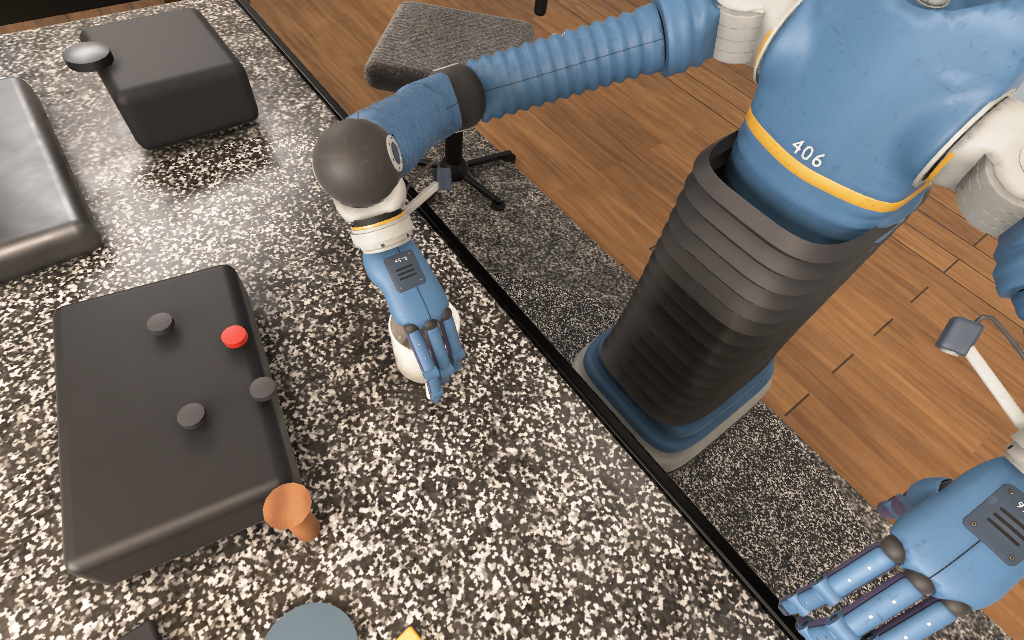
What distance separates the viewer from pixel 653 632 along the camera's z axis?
1.812 ft

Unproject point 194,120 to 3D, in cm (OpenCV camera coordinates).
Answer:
(-52.6, -33.1, 87.5)

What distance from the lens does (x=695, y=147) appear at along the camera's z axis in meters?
2.47

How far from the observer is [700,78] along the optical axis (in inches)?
111.53

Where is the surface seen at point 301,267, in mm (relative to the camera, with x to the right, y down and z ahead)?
(-310, -77, 776)

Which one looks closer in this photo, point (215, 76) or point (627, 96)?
point (215, 76)

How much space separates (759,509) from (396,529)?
4.175 ft

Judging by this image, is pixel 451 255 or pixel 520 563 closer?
pixel 520 563

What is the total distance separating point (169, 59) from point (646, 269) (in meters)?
0.98

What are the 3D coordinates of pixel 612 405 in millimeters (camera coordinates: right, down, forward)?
(280, 238, 1470)

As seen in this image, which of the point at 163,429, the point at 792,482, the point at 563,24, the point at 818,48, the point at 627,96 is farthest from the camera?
the point at 563,24

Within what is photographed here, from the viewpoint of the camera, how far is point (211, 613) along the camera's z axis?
0.52 m

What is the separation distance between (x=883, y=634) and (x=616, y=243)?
179.3 cm

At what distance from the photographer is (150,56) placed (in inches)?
33.40

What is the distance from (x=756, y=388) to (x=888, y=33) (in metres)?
1.00

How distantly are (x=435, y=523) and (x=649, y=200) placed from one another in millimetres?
1911

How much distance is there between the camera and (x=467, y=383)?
27.39 inches

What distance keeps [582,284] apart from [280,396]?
1379 mm

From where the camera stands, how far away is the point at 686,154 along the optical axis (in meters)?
2.44

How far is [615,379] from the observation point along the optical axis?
140.4 cm

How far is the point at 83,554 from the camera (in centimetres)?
47.0

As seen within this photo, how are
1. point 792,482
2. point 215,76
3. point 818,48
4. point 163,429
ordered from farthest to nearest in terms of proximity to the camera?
point 792,482, point 215,76, point 818,48, point 163,429

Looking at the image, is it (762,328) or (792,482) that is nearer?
(762,328)
